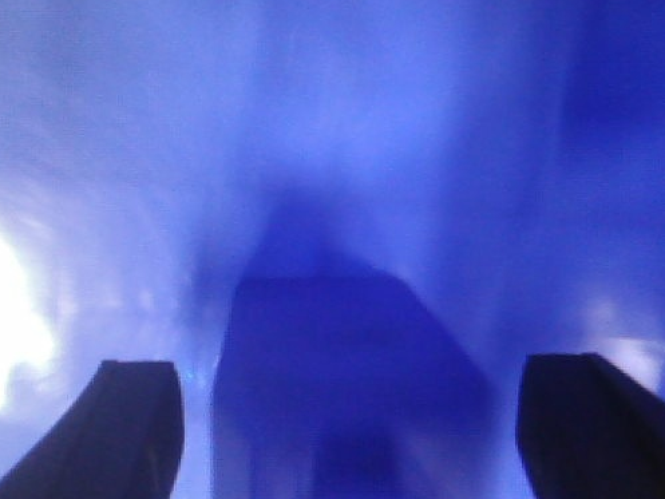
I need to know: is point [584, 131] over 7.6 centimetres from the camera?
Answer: yes
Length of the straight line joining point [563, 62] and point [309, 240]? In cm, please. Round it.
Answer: 9
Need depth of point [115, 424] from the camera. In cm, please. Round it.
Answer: 9
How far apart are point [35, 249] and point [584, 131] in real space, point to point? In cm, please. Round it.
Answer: 15
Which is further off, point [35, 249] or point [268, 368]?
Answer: point [35, 249]
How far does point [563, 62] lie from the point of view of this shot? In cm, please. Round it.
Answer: 18
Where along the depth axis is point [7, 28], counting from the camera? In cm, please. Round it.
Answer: 16
